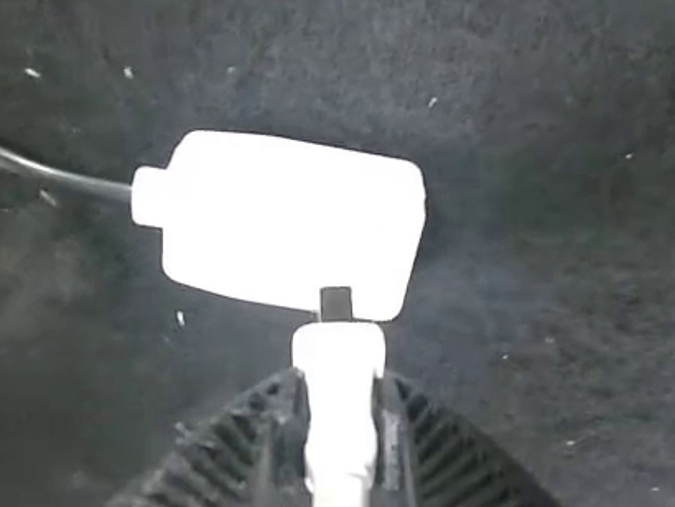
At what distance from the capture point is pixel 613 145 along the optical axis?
0.149 m

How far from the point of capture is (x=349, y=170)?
0.487 ft

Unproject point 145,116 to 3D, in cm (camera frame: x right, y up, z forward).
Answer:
(-3.8, 2.7, 15.3)

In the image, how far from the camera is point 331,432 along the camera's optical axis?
0.122 meters

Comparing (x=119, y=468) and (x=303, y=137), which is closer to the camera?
(x=303, y=137)

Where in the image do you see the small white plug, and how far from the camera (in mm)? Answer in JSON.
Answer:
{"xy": [339, 361], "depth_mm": 130}

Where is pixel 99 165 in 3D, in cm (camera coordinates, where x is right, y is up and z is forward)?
(-4.9, 1.8, 16.0)

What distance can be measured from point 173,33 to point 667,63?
92 mm

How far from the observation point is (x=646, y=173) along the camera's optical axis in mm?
151

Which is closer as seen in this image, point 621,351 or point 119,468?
point 621,351

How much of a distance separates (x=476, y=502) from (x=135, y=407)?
12.6cm

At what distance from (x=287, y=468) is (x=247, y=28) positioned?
80 millimetres

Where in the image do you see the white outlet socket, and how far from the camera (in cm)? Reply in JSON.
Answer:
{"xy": [285, 226], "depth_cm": 14.7}

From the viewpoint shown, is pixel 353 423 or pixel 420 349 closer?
pixel 353 423

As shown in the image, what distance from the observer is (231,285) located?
0.157 m

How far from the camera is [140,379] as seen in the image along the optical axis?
0.193 metres

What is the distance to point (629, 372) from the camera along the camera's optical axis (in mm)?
181

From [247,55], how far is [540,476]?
5.40 inches

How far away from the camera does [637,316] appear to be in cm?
17.1
